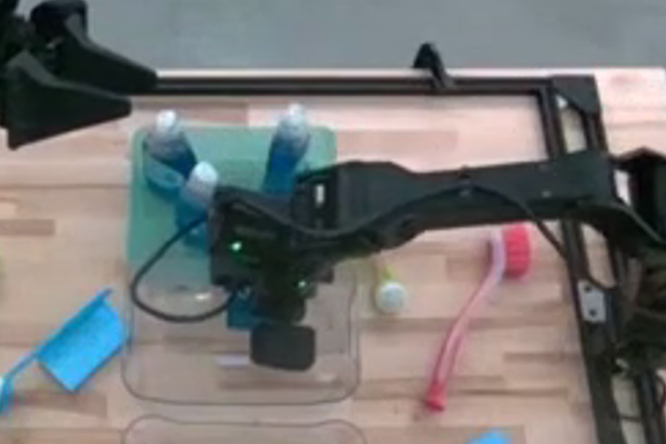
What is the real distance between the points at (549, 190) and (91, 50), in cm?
36.4
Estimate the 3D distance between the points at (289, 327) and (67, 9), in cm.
39.0
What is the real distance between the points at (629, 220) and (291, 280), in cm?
30.1
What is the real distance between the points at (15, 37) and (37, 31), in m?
0.044
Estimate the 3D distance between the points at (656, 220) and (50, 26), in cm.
49.1
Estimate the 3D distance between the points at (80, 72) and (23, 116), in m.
0.075
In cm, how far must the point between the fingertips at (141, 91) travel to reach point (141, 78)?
2.5
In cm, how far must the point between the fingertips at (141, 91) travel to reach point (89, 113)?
4.2
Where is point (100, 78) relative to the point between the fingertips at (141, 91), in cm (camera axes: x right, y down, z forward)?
-3.1, -1.4, 3.3
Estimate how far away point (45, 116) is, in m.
0.552
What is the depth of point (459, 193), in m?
0.702
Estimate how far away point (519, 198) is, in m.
0.681
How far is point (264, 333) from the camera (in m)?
0.844
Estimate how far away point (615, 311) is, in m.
0.903
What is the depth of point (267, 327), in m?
0.845
